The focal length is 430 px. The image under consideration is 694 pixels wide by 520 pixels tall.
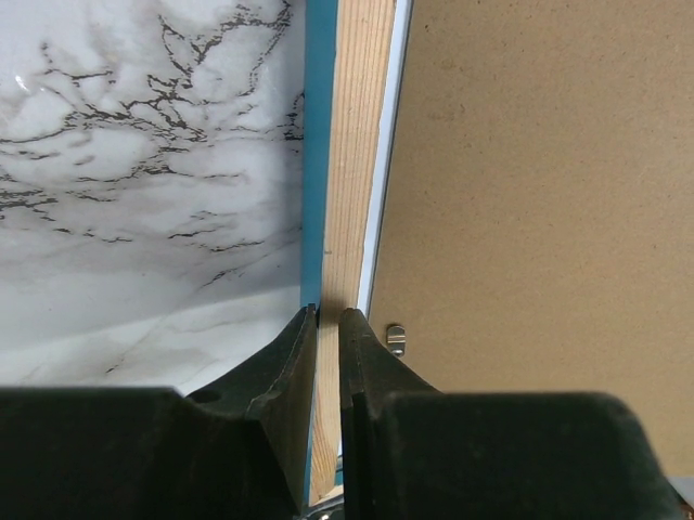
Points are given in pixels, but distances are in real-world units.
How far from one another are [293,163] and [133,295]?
0.066 m

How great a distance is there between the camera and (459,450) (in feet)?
0.103

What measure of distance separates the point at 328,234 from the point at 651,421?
0.282m

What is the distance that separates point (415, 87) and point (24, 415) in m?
0.129

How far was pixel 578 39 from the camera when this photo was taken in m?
0.142

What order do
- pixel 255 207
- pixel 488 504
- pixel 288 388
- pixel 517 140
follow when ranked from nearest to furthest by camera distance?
pixel 488 504
pixel 288 388
pixel 255 207
pixel 517 140

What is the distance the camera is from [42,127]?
0.098m

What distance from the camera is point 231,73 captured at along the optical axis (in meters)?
0.107

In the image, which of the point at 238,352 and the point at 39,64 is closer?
the point at 39,64

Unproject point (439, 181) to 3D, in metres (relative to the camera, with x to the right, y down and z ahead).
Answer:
(0.033, -0.031, 0.158)

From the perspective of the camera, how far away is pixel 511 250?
0.600ft

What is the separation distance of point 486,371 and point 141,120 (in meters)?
0.197

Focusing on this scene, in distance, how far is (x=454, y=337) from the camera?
206 mm

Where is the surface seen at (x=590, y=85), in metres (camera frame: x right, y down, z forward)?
(0.087, -0.066, 0.153)

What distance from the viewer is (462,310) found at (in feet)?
0.646

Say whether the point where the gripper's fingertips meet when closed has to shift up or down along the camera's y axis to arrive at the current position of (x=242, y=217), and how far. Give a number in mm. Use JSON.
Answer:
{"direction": "up", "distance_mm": 34}

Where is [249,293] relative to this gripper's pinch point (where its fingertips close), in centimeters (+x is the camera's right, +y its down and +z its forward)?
(-3.0, -0.9, 0.6)

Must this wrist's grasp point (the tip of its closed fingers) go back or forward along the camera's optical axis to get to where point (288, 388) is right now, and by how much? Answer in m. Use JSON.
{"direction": "back", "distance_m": 0.069}

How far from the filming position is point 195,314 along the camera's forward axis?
15.1 centimetres

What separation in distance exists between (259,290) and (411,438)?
0.429 ft

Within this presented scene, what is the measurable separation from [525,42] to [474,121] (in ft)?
0.093

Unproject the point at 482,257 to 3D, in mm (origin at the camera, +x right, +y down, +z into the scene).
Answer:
(57, -3, 182)

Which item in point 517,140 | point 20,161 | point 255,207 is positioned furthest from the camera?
point 517,140

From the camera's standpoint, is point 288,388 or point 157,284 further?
point 157,284

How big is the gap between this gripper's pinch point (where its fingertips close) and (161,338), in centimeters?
6.2

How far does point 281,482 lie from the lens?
69 mm

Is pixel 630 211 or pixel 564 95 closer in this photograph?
pixel 564 95
